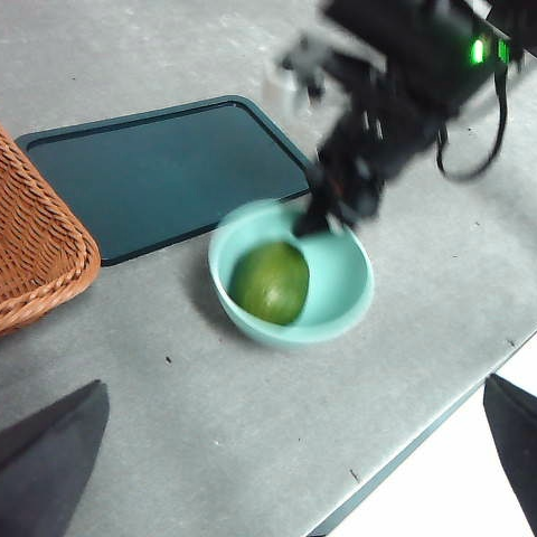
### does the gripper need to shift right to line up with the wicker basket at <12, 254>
no

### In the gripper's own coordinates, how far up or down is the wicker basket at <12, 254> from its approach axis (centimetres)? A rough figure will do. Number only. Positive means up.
-6

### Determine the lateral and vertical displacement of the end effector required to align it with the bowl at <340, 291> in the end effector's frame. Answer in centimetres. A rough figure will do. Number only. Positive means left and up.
-3, -10

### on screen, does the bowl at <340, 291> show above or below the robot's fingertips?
above

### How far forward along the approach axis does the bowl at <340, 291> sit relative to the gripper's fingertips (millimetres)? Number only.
289

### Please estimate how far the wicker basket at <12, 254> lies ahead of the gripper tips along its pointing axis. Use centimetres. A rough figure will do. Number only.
26

